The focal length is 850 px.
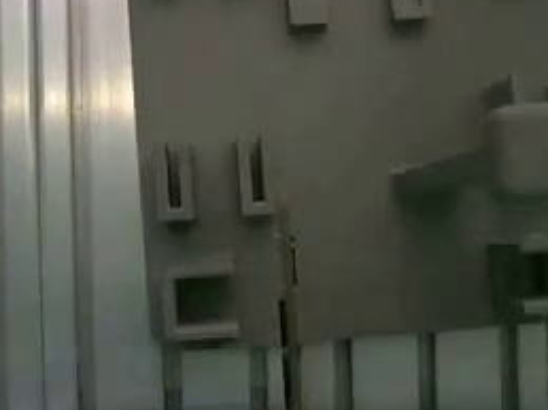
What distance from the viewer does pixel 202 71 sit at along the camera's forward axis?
0.386 m

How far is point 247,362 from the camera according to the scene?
38.8cm

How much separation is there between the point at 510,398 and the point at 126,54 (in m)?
0.242

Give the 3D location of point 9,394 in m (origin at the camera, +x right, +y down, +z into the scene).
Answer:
(-0.121, 0.087, 0.380)

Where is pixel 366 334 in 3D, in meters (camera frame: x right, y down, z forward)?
(0.042, 0.060, 0.387)

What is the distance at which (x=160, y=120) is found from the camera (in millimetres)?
384

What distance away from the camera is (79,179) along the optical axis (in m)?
0.391

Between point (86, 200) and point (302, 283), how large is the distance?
10.7 centimetres

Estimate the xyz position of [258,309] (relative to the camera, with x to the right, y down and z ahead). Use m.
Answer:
(-0.007, 0.047, 0.383)

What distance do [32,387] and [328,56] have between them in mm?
204

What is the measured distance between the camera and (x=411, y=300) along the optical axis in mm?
389

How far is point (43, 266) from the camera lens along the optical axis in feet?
1.261

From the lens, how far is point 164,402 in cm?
38.5

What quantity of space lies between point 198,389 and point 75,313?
0.219 feet

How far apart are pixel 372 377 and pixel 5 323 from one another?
171mm

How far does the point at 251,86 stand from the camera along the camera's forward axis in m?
0.387

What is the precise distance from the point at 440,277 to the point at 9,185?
203mm

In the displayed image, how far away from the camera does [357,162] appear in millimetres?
389
